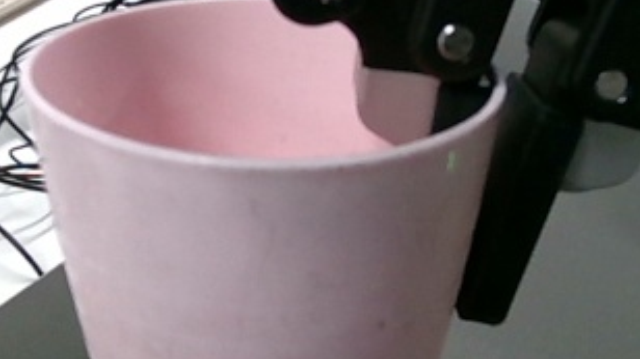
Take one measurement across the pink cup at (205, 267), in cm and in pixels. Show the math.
True size: about 5.8 cm
Endpoints: (56, 231), (447, 326)
Size in pixels = sqrt((447 - 56)^2 + (326 - 231)^2) = 402 px
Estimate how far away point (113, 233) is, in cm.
9.7
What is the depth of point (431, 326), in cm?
11.7
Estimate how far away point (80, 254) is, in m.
0.106
